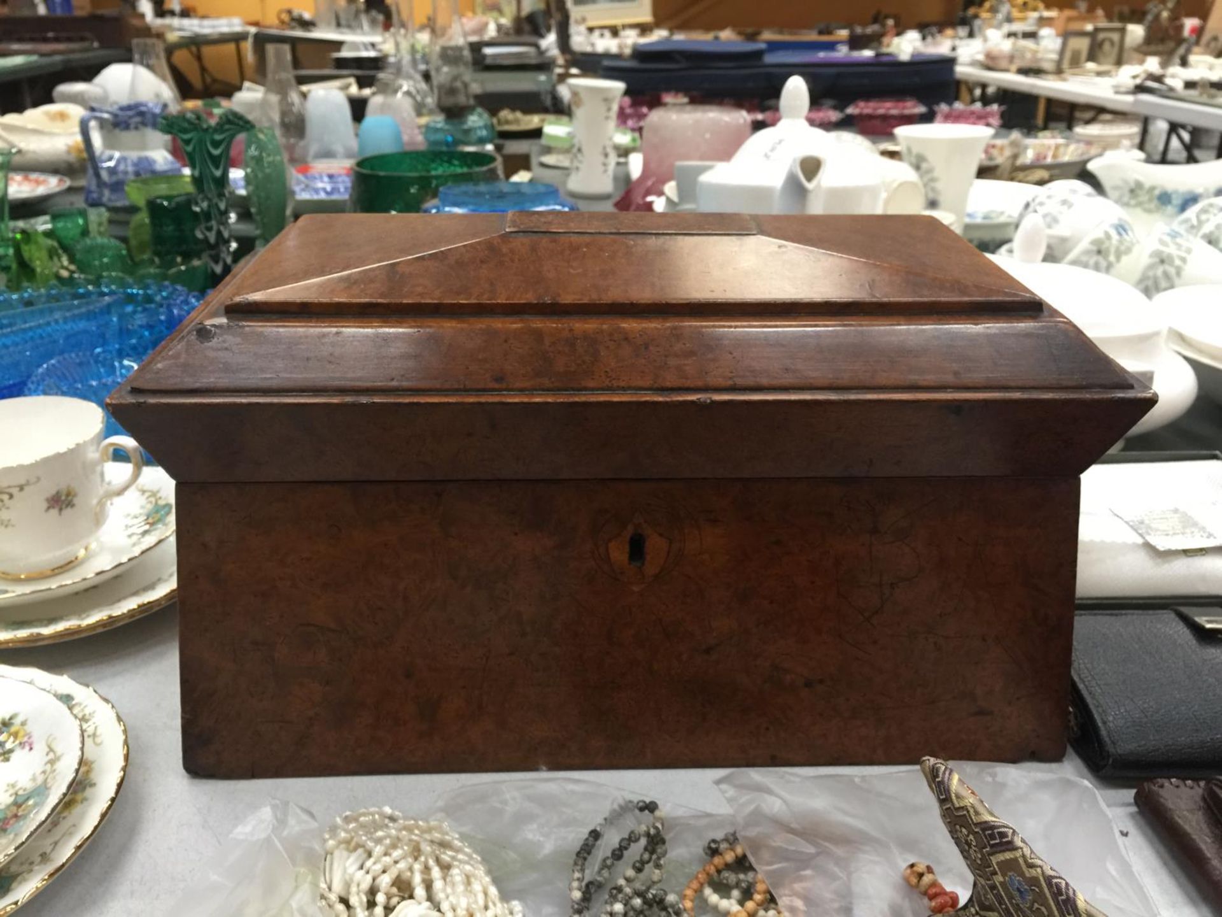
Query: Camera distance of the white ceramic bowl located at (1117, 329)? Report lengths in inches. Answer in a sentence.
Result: The depth at the white ceramic bowl located at (1117, 329) is 33.3in.
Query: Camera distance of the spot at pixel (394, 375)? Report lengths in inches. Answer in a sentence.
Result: The depth at the spot at pixel (394, 375) is 26.1in.
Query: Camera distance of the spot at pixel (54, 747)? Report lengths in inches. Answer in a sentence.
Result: The depth at the spot at pixel (54, 747) is 26.8in.
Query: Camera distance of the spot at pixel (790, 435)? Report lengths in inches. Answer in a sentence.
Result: The depth at the spot at pixel (790, 435) is 26.4in.
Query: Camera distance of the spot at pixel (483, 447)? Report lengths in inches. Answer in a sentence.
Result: The depth at the spot at pixel (483, 447) is 26.4in.
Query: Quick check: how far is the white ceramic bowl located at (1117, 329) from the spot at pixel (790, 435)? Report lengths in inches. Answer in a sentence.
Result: Measured in 3D, the distance from the white ceramic bowl located at (1117, 329) to the spot at pixel (790, 435) is 10.4in.
